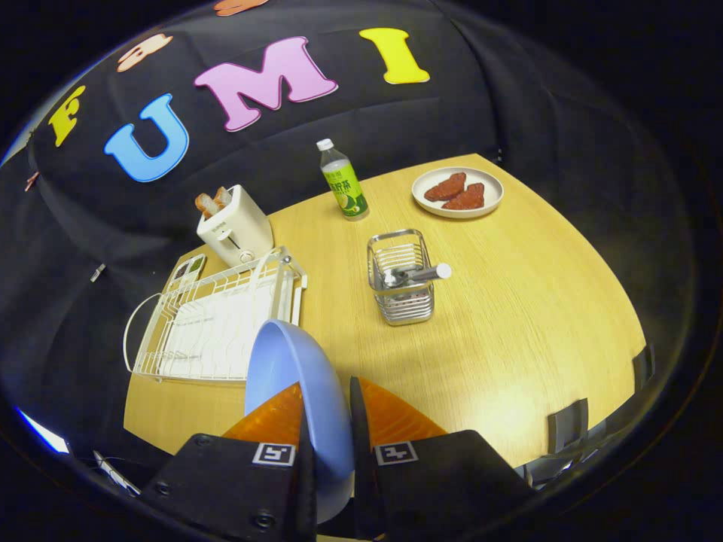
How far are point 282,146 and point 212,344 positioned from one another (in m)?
0.628

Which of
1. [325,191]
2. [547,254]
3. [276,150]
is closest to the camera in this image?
[547,254]

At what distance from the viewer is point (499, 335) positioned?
270mm

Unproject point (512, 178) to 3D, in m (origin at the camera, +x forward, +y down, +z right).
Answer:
(0.501, -0.271, 0.391)

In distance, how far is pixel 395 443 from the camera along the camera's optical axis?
69mm

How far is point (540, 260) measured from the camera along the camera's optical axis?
1.069 feet

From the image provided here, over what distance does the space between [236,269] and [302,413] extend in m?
0.437

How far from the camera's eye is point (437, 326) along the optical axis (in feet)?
1.028

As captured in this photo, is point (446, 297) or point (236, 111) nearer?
point (446, 297)

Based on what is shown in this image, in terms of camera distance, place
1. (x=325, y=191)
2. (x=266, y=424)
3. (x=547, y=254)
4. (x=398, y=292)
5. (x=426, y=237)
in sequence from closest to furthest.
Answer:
(x=266, y=424) → (x=398, y=292) → (x=547, y=254) → (x=426, y=237) → (x=325, y=191)

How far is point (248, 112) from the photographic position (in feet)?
1.622

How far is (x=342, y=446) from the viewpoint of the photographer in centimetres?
7.5

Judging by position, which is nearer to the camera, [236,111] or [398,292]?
[398,292]

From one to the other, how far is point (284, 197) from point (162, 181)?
1.422 ft

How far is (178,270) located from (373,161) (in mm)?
746

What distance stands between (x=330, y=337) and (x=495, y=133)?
1.018 m

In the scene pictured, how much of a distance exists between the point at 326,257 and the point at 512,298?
13.90 inches

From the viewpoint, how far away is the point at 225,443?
55mm

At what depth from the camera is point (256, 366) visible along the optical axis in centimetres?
20.9

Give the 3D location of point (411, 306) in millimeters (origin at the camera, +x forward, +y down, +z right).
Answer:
(310, 52, 65)

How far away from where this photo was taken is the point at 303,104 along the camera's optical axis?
52.5cm

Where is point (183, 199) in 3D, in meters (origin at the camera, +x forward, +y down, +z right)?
(0.628, -0.282, -0.579)

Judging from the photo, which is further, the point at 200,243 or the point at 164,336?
the point at 200,243
